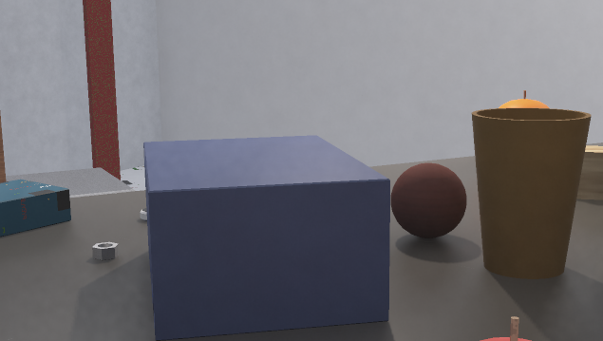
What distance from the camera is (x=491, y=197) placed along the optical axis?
0.515 meters

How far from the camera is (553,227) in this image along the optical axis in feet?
1.660

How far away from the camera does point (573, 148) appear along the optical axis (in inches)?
19.51

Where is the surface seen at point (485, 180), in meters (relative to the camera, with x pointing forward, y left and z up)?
(0.516, -0.117, -0.007)

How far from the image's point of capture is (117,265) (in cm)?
55.2

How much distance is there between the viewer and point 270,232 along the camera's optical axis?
421 mm

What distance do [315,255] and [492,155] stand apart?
0.480 feet

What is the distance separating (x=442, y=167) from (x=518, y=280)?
0.119m

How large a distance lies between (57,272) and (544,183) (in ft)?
1.050

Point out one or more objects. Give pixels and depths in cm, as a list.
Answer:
- box [264, 236]: 42.1 cm
- ball [428, 200]: 58.4 cm
- cup [528, 186]: 49.8 cm

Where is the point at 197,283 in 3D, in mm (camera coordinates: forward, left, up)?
(418, 54, -58)

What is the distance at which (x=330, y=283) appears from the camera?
433 mm

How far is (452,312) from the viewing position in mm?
456

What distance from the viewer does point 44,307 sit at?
472mm
